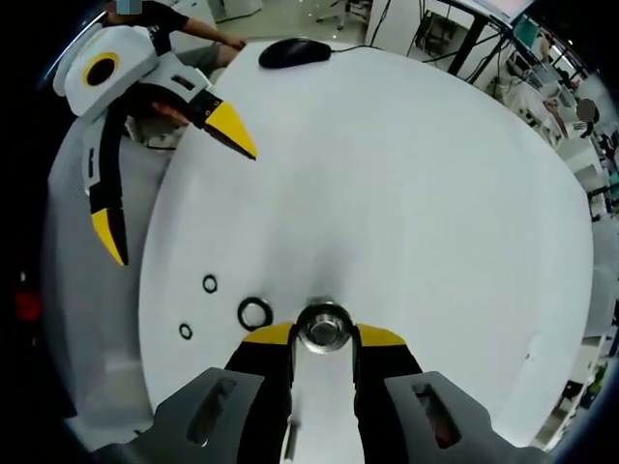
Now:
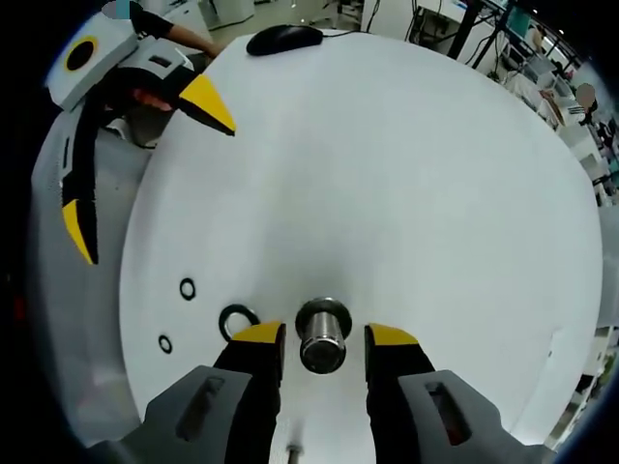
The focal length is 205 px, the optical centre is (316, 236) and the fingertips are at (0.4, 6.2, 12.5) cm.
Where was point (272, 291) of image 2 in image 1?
[283, 286]
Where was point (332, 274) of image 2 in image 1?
[333, 274]
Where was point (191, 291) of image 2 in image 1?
[213, 286]
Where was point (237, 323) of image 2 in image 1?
[253, 313]
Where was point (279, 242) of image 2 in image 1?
[290, 247]
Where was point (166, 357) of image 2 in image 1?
[186, 343]
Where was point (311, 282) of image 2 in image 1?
[317, 280]
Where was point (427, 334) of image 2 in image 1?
[411, 333]
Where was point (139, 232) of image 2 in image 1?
[160, 233]
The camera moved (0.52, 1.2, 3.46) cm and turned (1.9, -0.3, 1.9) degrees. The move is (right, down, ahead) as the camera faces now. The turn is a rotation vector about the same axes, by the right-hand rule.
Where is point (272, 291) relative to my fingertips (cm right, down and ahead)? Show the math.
In image 1: (283, 286)
Lens distortion: small
With the camera's turn undone = (283, 286) rotated by (-1.9, 0.3, -1.9) degrees = (286, 294)
Disparity in x = 286 - 272 = 14 px
Pixels from centre = 286 - 316 = -30 px
Depth = (focal length * move right - pixels from centre * move ahead) / disparity = (205 * 0.52 - (-30) * 3.46) / 14 = (106.6 - (-103.8)) / 14 = 210.4 / 14 = 15.0 cm
Right of the camera ≈ -3.4 cm
Down from the camera ≈ 4.2 cm
Offset = (right, down, depth) - fingertips = (-3.4, 4.2, 15.0) - (0.4, 6.2, 12.5) = (-3.8, -2.0, 2.5) cm
Would the fingertips close on that exact spot? no
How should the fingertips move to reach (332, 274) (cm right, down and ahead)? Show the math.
In image 1: (333, 274)
Lens distortion: small
With the camera's turn undone = (333, 274) rotated by (-1.9, 0.3, -1.9) degrees = (336, 280)
Disparity in y = 280 - 274 = 6 px, too small to triangulate
Depth ≈ 14.3 cm
Right of the camera = (x - centre x) * depth / focal length = (332 - 316) * 14.3 / 205 = 1.1 cm
Down from the camera = (y - centre y) * depth / focal length = (274 - 236) * 14.3 / 205 = 2.7 cm
Offset = (right, down, depth) - fingertips = (1.1, 2.7, 14.3) - (0.4, 6.2, 12.5) = (0.7, -3.5, 1.8) cm
Would the fingertips close on that exact spot? no
